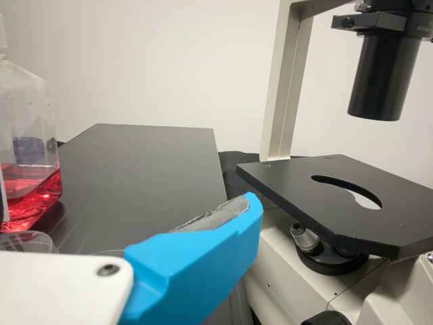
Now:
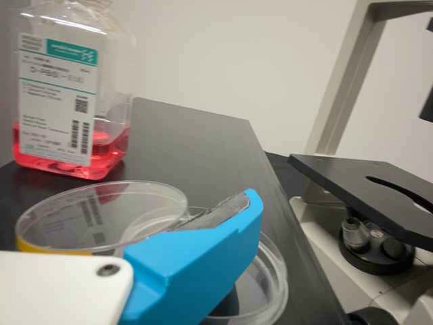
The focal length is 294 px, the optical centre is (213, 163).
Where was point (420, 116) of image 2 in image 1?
[348, 112]
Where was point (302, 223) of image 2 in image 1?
[262, 230]
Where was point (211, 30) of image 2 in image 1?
[170, 40]
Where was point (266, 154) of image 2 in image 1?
[246, 153]
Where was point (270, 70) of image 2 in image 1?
[235, 71]
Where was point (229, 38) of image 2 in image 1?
[189, 46]
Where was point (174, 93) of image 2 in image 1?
[145, 108]
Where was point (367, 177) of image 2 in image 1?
[312, 177]
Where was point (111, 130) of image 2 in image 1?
[29, 178]
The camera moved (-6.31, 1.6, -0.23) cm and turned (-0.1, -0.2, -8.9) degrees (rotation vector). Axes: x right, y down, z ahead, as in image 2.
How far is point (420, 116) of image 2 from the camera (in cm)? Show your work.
Same point in image 1: (348, 112)
Lens distortion: small
Corrected for the turn = (348, 112) rotated by (0.1, 0.2, 8.9) degrees = (356, 133)
Disparity in x = 356 - 420 = -64 px
Pixels from centre = 356 - 213 = 143 px
Depth = (focal length * move right - pixels from centre * move ahead) / disparity = (294 * (-6.31) - 143 * (-0.23)) / (-64) = (-1855.14 - (-32.89)) / (-64) = -1822.25 / (-64) = 28.5 cm
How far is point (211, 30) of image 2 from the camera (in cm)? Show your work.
Same point in image 1: (170, 40)
Lens distortion: small
Corrected for the turn = (170, 40) rotated by (0.1, 0.2, 8.9) degrees = (191, 34)
Disparity in x = 191 - 211 = -20 px
Pixels from centre = 191 - 213 = -22 px
Depth = (focal length * move right - pixels from centre * move ahead) / disparity = (294 * (-6.31) - (-22) * (-0.23)) / (-20) = (-1855.14 - 5.06) / (-20) = -1860.2 / (-20) = 93.0 cm
